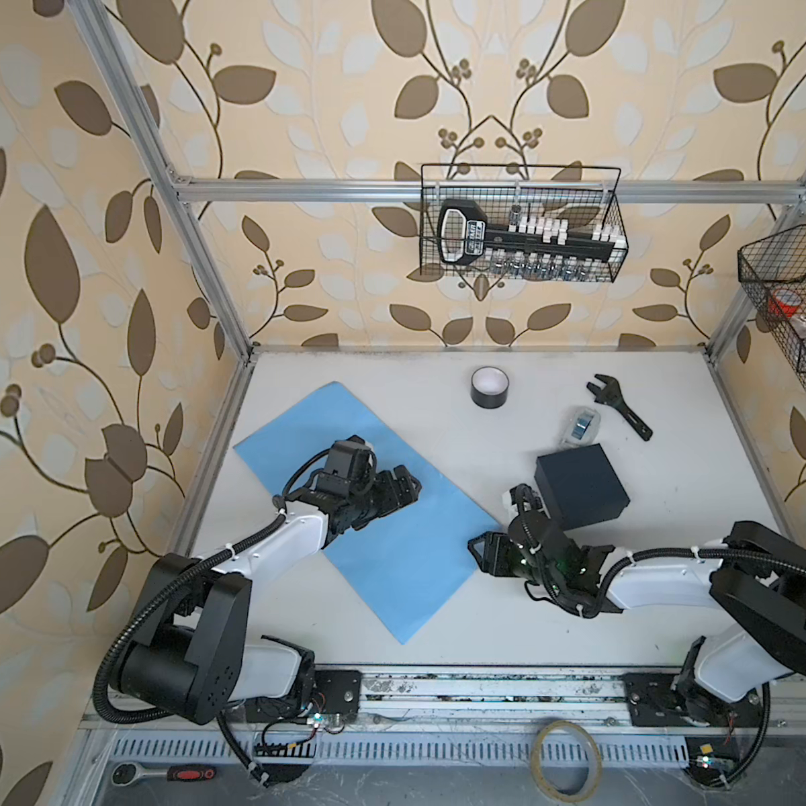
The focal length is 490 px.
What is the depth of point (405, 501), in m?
0.817
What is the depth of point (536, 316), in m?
1.186
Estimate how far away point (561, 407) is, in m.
1.112
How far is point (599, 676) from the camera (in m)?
0.784
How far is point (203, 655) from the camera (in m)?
0.426
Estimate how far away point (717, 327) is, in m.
1.199
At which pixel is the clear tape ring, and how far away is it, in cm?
(590, 743), 68.0 cm
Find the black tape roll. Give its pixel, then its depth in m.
(489, 384), 1.145 m
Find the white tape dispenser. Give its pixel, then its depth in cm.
(581, 428), 102.1 cm
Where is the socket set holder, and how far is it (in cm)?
(529, 247), 85.8 cm
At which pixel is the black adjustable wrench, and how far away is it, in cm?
(610, 393), 112.7 cm
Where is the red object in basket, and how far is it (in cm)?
(784, 303), 89.7 cm
